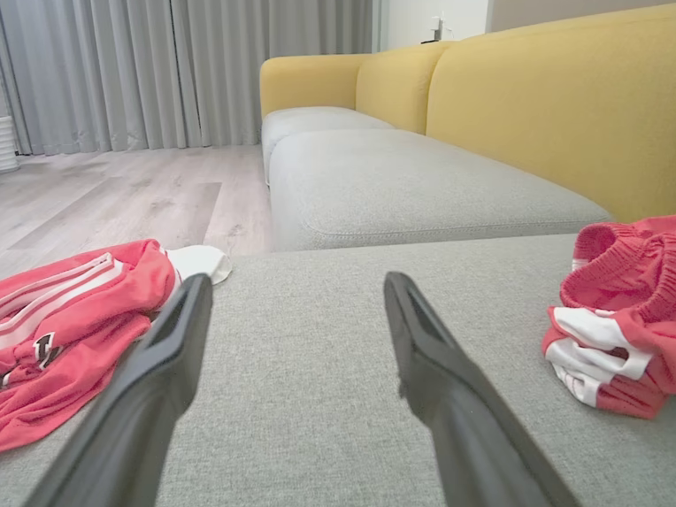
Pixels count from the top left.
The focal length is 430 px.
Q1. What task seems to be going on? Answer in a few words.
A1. Picking up or tidying clothes

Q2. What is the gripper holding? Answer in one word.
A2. Nothing

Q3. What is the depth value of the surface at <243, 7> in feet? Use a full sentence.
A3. From the lens, the surface at <243, 7> is about 10.8 feet away.

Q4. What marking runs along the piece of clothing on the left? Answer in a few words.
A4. White stripes

